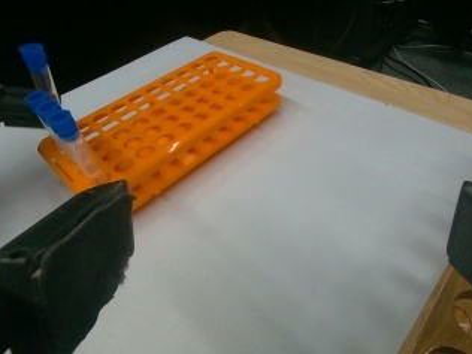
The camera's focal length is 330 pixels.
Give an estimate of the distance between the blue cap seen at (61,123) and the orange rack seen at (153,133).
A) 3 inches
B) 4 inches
B
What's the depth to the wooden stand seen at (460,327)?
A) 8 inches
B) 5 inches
B
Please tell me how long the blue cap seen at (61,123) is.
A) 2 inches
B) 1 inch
B
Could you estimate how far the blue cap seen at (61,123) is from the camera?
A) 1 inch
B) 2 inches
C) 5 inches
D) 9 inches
D
